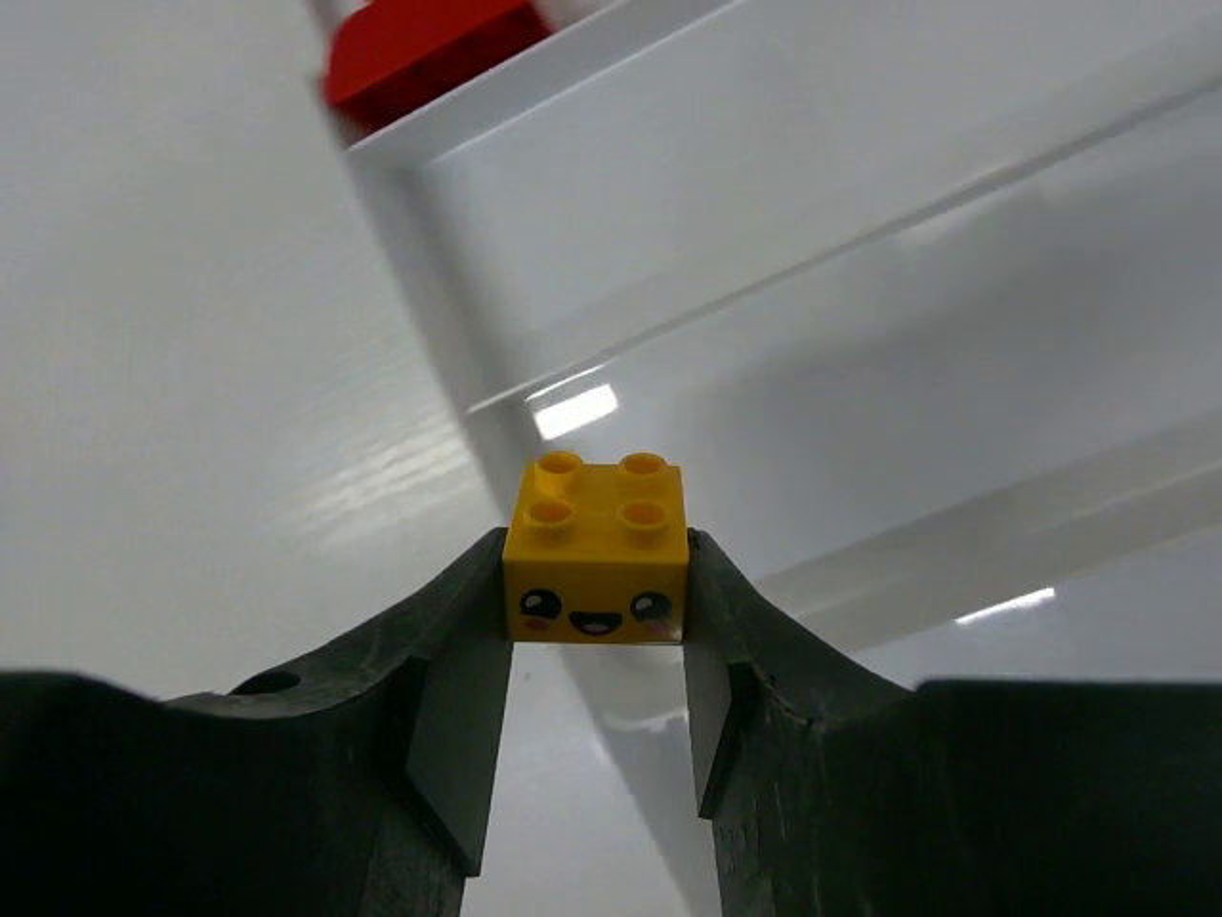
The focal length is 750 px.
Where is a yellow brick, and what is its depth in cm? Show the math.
Position in the image: (596, 545)
Opposite edges: (506, 548), (686, 548)
Apparent size = 686 − 506 = 180 px
Real size ≈ 3.0 cm
Distance from the camera = focal length × real size ÷ apparent size = 750 × 3.0 ÷ 180 = 12.5 cm
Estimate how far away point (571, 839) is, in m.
0.27
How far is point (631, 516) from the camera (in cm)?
13.5
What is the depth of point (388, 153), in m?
0.22
